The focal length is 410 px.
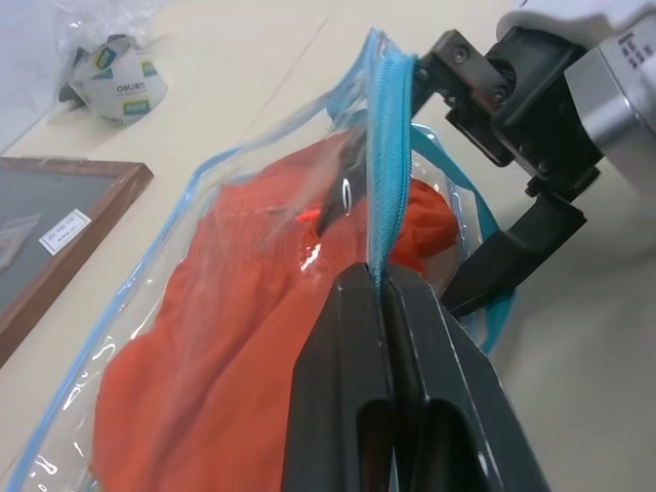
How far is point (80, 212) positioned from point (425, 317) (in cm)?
34.4

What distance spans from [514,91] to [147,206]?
0.293 m

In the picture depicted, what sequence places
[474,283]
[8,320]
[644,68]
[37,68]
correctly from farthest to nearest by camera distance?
[37,68]
[8,320]
[474,283]
[644,68]

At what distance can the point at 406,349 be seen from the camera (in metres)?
0.065

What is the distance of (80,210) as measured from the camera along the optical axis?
33.2 centimetres

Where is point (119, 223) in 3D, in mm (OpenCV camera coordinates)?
(-173, -20, 332)

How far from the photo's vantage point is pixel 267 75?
16.26 inches

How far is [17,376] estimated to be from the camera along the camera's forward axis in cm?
25.9

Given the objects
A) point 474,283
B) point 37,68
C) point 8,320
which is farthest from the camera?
point 37,68

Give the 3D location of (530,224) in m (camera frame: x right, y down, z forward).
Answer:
(0.083, -0.010, 0.166)

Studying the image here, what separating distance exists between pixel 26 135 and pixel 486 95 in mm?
588

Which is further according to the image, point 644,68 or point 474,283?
point 474,283

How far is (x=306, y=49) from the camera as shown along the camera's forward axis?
424 mm

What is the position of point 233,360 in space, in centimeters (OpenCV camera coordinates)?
(-4.3, 5.1, 18.4)

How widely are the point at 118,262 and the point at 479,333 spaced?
25.9cm

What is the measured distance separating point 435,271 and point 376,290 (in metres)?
0.124

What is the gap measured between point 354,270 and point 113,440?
160 millimetres

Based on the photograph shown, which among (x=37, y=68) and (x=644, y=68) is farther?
(x=37, y=68)

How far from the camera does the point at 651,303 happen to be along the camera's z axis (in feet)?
0.607

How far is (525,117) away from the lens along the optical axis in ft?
0.433

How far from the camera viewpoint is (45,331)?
0.280m

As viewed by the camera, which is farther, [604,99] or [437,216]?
[437,216]

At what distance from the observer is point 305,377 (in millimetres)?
60
